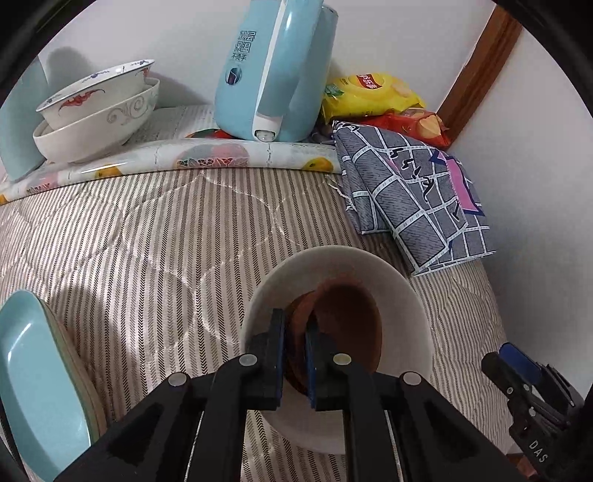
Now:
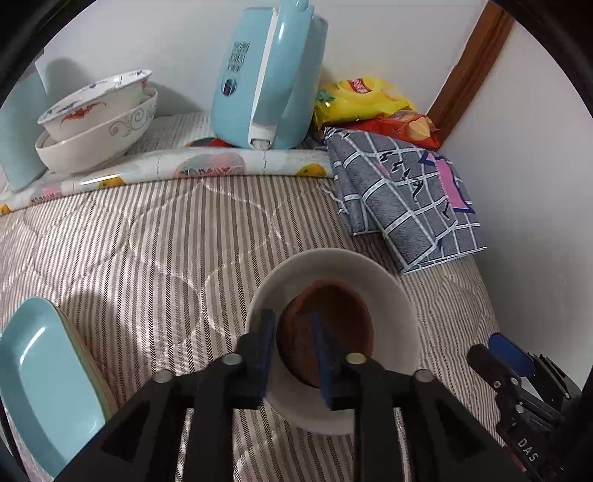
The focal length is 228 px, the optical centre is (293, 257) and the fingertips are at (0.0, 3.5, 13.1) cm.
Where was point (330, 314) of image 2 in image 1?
[337, 318]
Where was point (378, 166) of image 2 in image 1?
[389, 162]
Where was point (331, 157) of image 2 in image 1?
[339, 151]
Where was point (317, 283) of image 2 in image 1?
[324, 283]
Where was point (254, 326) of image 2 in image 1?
[258, 326]
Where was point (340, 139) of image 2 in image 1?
[349, 133]
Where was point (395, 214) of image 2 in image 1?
[407, 213]
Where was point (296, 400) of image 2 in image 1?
[296, 414]
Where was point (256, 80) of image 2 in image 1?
[262, 69]
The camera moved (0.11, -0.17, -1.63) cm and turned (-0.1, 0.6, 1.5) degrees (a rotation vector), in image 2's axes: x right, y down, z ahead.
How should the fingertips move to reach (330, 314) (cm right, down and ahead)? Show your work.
Same point in image 1: (337, 318)
Lens distortion: small
Without the rotation = (337, 318) rotated by (0.1, -0.6, -1.5) degrees = (336, 316)
Parallax in x = 336 - 330 = 6 px, too small to triangulate
Estimated depth ~ 15.6 cm
Right of the camera ~ 2.7 cm
Down from the camera ~ 4.0 cm
From the fingertips = (right, down, depth) - fingertips = (2.7, 4.0, 15.6) - (0.0, 3.5, 13.1) = (2.7, 0.5, 2.5) cm
If I closed now, would that point be between the fingertips? no
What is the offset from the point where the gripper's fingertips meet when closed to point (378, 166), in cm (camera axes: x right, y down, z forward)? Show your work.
Same point in image 1: (389, 162)
Lens distortion: too large to triangulate
Estimated depth ~ 23.6 cm
Right of the camera ~ 9.9 cm
Down from the camera ~ -10.6 cm
From the fingertips = (right, down, depth) - fingertips = (9.9, -10.6, 23.6) - (0.0, 3.5, 13.1) = (9.9, -14.1, 10.5) cm
If I closed now, would that point be between the fingertips? no
